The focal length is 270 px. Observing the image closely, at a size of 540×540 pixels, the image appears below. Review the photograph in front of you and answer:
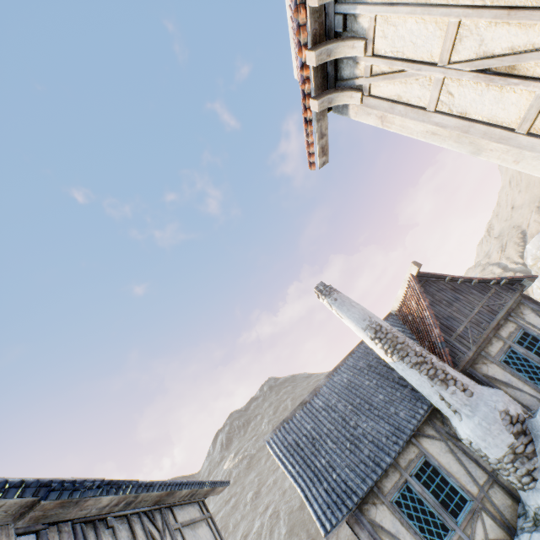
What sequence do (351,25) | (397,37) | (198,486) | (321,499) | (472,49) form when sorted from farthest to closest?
(321,499), (198,486), (351,25), (397,37), (472,49)

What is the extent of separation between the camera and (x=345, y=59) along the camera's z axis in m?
3.44

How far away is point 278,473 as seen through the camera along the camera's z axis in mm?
54781

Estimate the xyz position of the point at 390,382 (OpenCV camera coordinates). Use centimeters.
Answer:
(417, 391, 938)

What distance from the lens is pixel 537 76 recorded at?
7.51 ft

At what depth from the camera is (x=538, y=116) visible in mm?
2443

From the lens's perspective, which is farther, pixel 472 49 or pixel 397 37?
pixel 397 37

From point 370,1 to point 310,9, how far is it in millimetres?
644

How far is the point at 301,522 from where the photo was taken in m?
34.8

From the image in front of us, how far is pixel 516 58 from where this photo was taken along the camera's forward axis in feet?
7.52

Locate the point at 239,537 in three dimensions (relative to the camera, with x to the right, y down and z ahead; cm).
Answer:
(-496, 4313, 4347)

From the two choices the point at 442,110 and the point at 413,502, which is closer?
the point at 442,110

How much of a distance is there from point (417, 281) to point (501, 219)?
242 ft

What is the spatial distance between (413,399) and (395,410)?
643mm

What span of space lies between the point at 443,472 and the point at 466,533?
3.91 ft

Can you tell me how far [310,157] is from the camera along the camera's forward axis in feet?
14.9

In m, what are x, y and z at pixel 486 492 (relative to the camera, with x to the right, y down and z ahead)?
(5.60, 5.75, 6.99)

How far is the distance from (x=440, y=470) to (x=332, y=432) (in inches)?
121

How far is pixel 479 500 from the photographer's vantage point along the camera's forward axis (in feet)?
22.6

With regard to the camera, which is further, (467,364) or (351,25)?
(467,364)

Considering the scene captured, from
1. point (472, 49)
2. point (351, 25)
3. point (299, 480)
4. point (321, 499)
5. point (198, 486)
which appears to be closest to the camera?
point (472, 49)

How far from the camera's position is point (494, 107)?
2.64 meters

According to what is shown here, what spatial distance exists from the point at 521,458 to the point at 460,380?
1.88 metres
